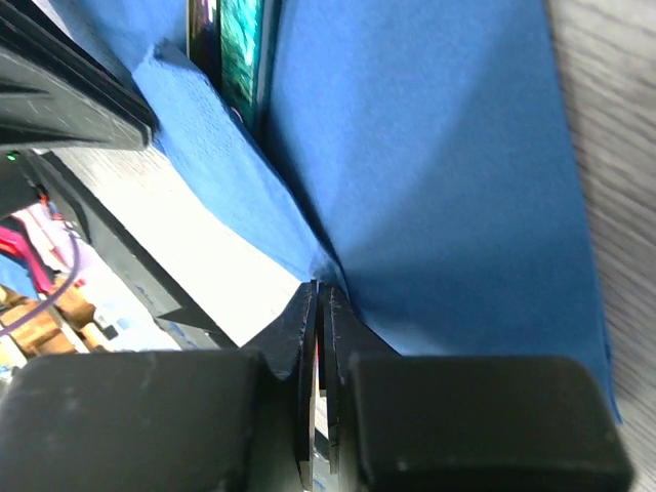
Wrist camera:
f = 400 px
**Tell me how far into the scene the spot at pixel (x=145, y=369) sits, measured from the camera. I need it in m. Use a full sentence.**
In camera coordinates, the spot at pixel (x=145, y=369) has a depth of 0.03 meters.

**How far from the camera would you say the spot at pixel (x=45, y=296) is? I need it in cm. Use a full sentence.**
The distance from the camera to the spot at pixel (x=45, y=296) is 90 centimeters.

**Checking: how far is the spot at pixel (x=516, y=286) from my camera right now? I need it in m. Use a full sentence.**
In camera coordinates, the spot at pixel (x=516, y=286) has a depth of 0.09 meters.

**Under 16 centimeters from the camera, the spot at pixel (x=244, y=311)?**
no

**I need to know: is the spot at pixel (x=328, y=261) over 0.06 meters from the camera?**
yes

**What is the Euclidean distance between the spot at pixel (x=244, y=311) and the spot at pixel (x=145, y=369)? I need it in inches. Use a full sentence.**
Going straight from the spot at pixel (x=244, y=311) to the spot at pixel (x=145, y=369) covers 8 inches.

